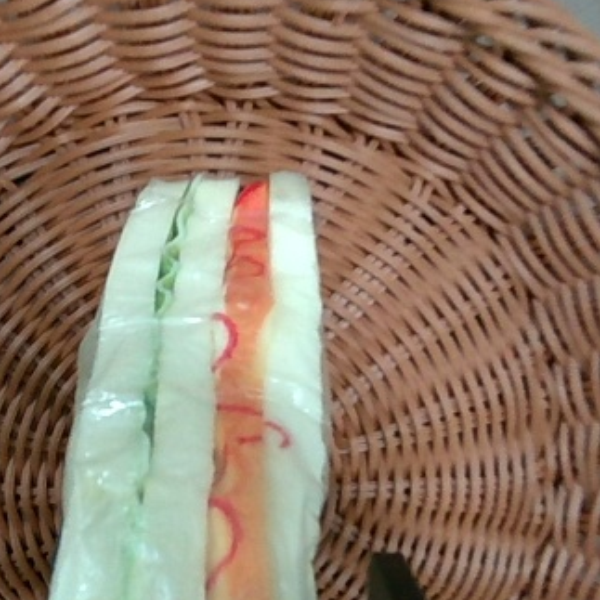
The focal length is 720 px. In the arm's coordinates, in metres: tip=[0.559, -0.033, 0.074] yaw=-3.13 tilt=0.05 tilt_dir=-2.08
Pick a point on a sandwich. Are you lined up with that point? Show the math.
Sandwich: at (197, 496)
Spot straight below the gripper: (176, 569)
Offset right in the image: about 0.005 m
Offset up in the image: about 0.027 m
Image right, in the arm's axes = (cos(yaw), sin(yaw)) = (cos(-3.13), sin(-3.13)) = (-1.000, -0.012)
Image up, in the arm's axes = (-sin(yaw), cos(yaw)) = (0.012, -1.000)
Move = offset right * image right + offset up * image up = 0.005 * (-1.000, -0.012) + 0.027 * (0.012, -1.000) = (-0.005, -0.027) m
Target = tip + move = (0.559, -0.033) + (-0.005, -0.027) = (0.554, -0.060) m
Length of the move = sqrt((-0.005)^2 + (-0.027)^2) = 0.027 m
Lined up (within 0.02 m)? 0.027 >= 0.02, so no
